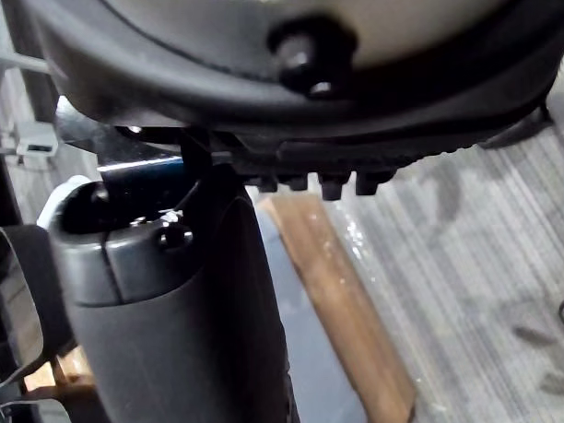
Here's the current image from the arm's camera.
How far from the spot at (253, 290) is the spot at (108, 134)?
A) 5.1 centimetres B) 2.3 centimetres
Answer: A
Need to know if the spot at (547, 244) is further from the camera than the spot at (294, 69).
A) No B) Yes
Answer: B
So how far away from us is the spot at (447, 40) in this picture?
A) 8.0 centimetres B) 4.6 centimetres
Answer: B
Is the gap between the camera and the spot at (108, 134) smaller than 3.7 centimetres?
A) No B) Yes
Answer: A
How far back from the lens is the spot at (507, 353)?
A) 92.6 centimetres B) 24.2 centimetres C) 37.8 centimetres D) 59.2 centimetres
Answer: D
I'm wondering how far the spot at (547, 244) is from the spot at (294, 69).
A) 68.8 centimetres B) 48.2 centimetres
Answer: A
